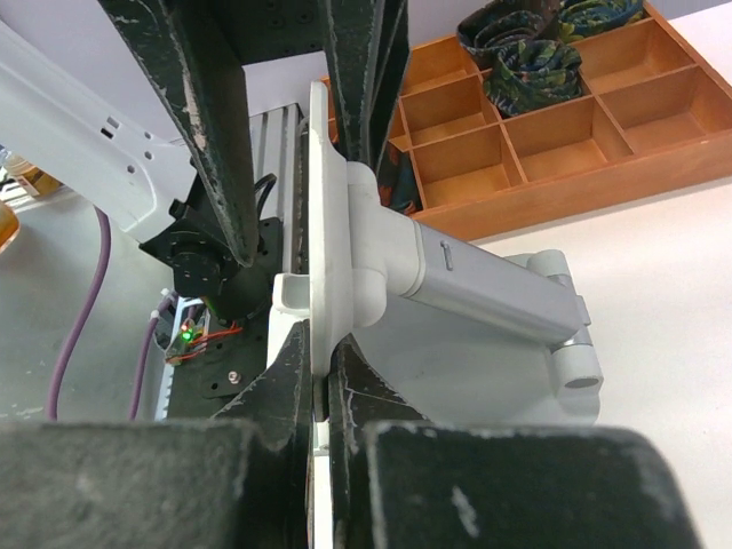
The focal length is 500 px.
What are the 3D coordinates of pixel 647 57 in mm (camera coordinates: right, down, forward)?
(279, -216, 512)

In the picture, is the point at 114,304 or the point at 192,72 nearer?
the point at 192,72

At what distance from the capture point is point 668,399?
0.34m

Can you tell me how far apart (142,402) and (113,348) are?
0.08 metres

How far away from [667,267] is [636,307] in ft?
0.14

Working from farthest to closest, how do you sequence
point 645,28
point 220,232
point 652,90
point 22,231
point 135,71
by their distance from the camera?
1. point 22,231
2. point 135,71
3. point 645,28
4. point 652,90
5. point 220,232

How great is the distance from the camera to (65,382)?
476 millimetres

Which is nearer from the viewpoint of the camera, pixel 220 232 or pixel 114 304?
pixel 220 232

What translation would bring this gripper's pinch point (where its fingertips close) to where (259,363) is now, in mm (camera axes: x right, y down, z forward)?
(-81, 60, 275)

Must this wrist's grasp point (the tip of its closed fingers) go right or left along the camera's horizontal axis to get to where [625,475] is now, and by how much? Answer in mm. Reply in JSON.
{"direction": "right", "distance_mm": 30}

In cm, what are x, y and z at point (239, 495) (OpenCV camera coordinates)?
(-0.9, 1.6, 3.4)

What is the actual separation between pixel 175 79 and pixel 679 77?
0.47 m

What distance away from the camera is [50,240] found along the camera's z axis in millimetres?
627

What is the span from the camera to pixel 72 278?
0.57 metres

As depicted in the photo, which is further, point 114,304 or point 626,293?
point 114,304

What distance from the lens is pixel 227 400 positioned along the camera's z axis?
1.357 feet

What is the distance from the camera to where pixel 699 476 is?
1.013ft

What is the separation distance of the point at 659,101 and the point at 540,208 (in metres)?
0.16

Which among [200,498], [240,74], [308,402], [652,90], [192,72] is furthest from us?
[652,90]

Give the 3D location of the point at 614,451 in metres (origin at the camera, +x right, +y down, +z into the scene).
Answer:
(0.017, 0.012, 0.035)

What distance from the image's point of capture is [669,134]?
1.521 feet

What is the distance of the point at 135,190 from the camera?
32.3cm

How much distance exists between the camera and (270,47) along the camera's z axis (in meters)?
0.18

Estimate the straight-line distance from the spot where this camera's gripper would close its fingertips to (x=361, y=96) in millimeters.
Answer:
68

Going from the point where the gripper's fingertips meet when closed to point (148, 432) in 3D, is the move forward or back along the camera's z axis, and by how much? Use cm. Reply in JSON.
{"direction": "back", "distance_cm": 11.6}

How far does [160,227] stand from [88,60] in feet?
1.28

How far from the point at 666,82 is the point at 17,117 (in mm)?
503
